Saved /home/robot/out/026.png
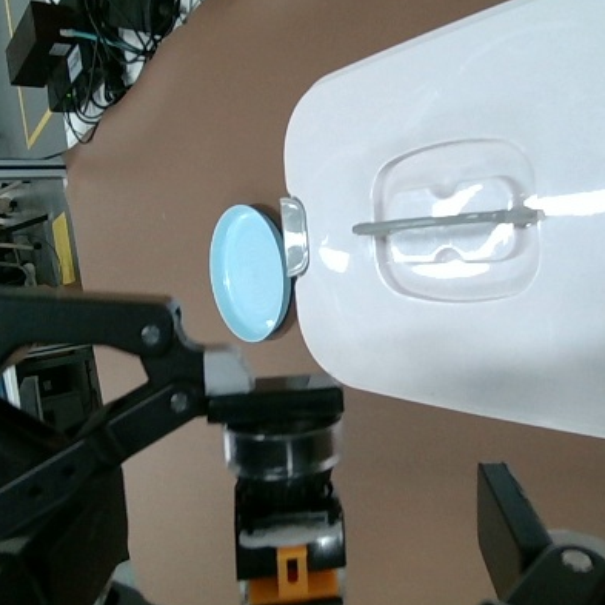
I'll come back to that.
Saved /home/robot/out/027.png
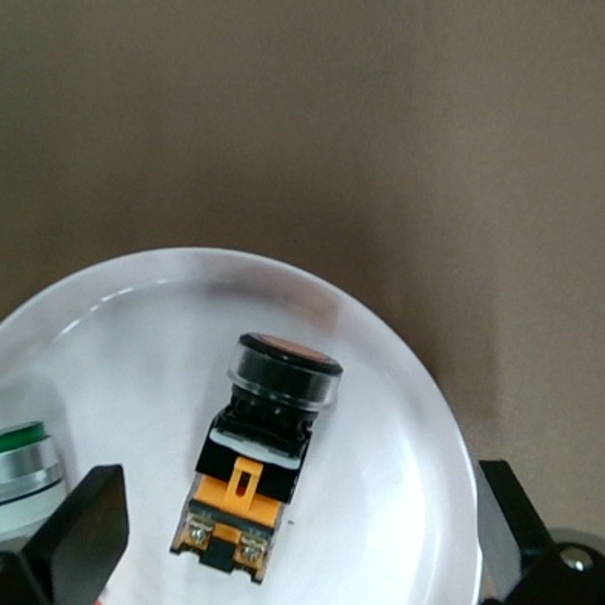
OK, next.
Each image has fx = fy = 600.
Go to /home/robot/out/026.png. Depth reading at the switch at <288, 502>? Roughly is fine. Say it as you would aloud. Sixteen centimetres.
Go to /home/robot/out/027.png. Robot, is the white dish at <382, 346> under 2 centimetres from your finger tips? No.
